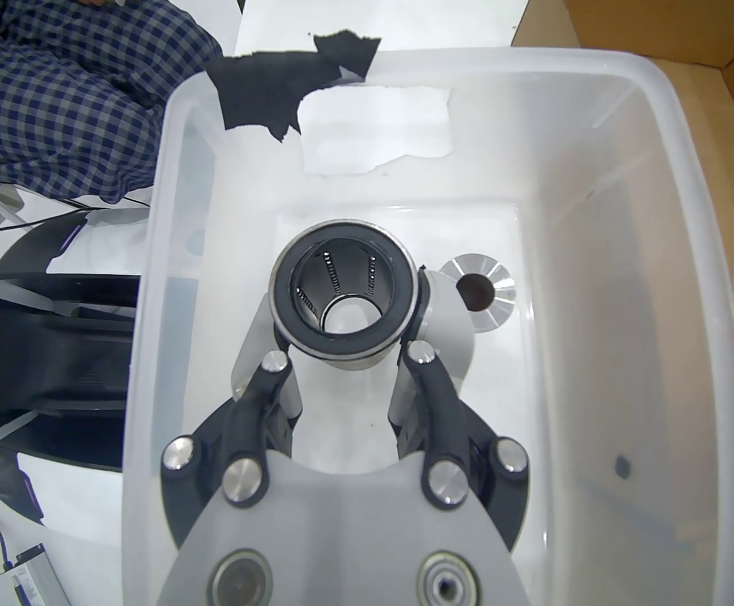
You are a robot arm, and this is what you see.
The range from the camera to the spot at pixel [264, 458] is 62 millimeters.
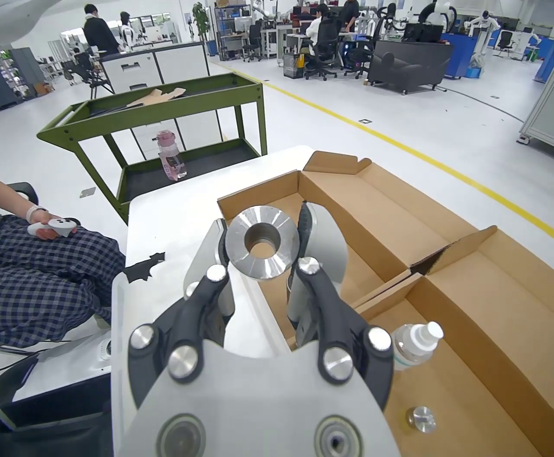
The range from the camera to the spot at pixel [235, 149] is 1102 millimeters.
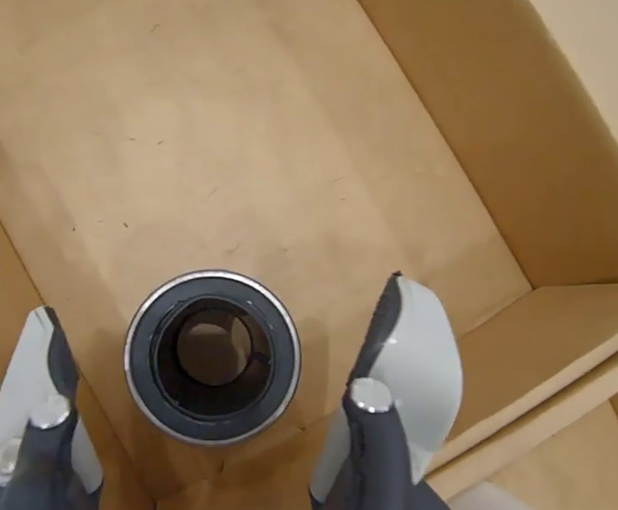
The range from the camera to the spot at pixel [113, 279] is 170 millimeters.
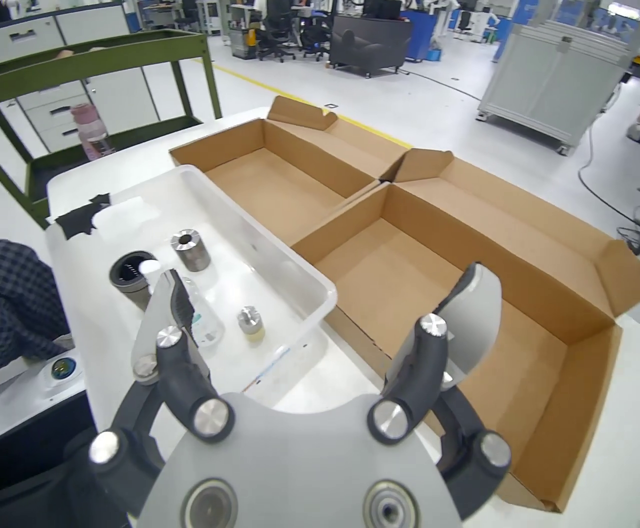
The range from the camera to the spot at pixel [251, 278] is 341 millimeters.
